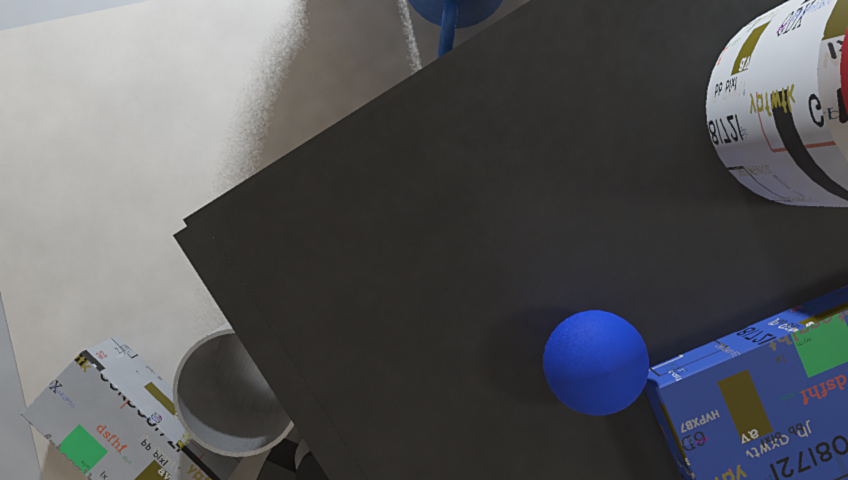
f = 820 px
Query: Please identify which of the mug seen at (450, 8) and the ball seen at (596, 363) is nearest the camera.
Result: ball
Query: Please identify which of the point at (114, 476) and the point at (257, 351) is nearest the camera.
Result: point at (257, 351)
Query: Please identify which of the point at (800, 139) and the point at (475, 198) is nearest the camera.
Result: point at (800, 139)
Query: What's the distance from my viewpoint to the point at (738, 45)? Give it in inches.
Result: 13
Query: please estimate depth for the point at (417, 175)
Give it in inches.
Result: 14
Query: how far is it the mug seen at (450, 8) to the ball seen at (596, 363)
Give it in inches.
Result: 12
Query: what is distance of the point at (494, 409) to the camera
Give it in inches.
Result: 14
